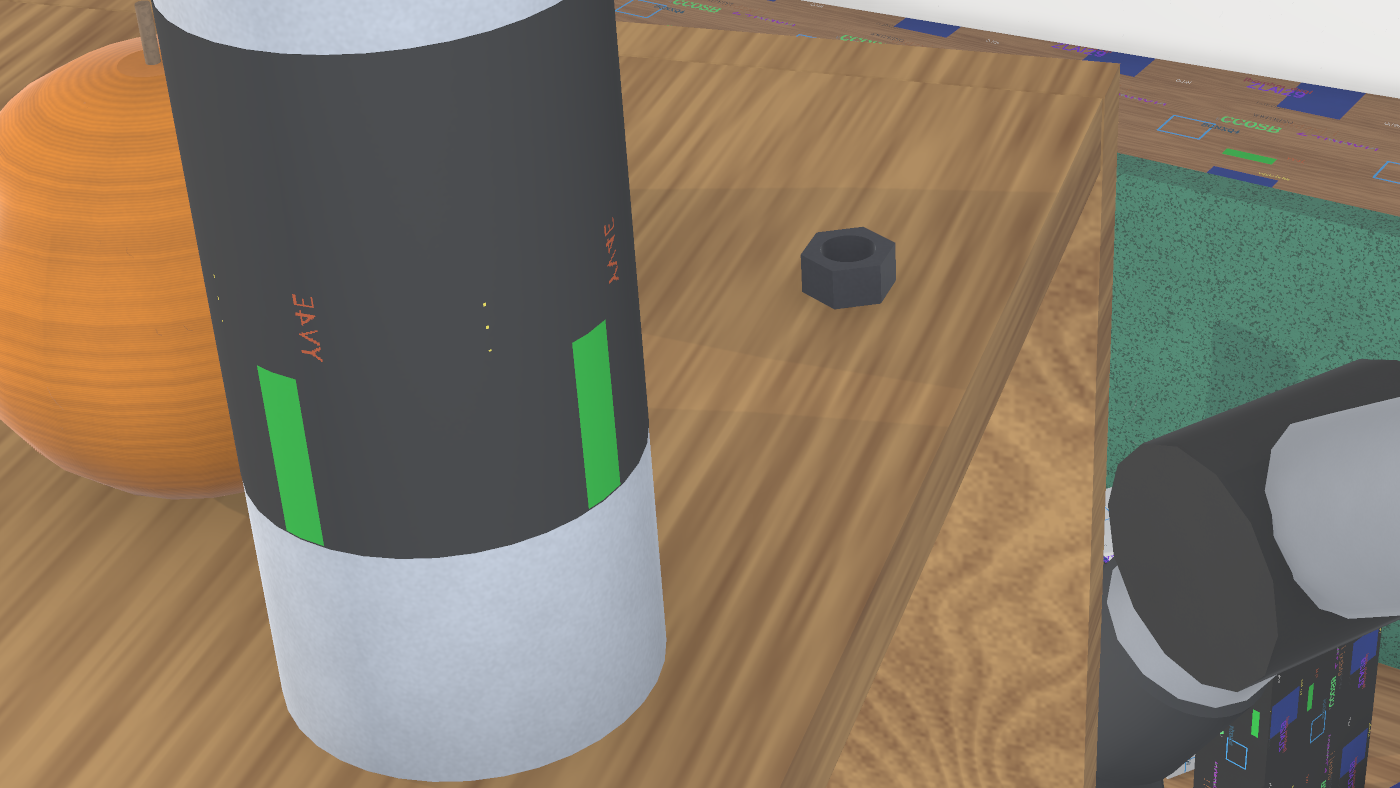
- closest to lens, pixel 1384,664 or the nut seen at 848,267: nut seen at 848,267
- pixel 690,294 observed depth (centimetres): 47.6
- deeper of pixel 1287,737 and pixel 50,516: pixel 1287,737
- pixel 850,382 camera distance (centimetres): 44.5
